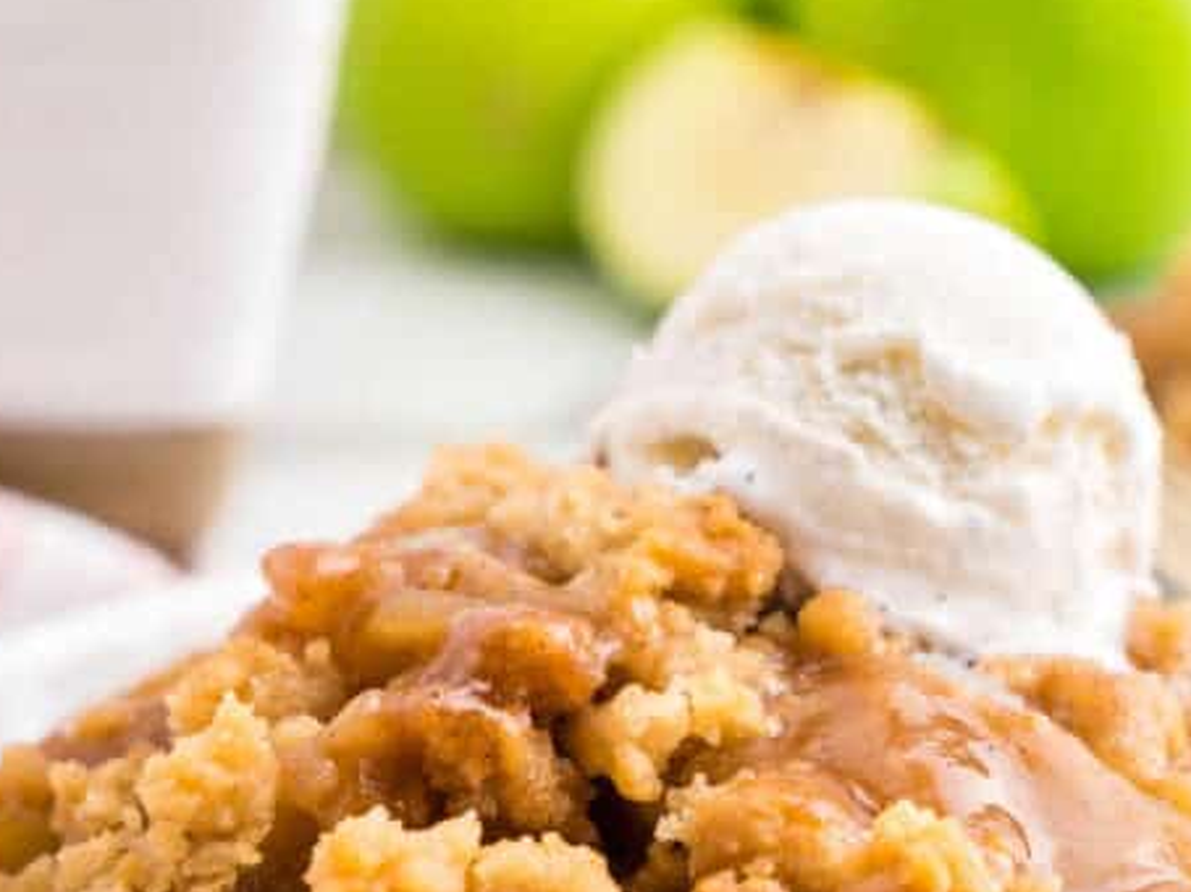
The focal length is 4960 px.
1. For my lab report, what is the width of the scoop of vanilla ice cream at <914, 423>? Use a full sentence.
For the scoop of vanilla ice cream at <914, 423>, the width is 2.1 inches.
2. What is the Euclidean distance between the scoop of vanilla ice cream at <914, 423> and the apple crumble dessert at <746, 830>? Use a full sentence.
The distance from the scoop of vanilla ice cream at <914, 423> to the apple crumble dessert at <746, 830> is 2.7 inches.
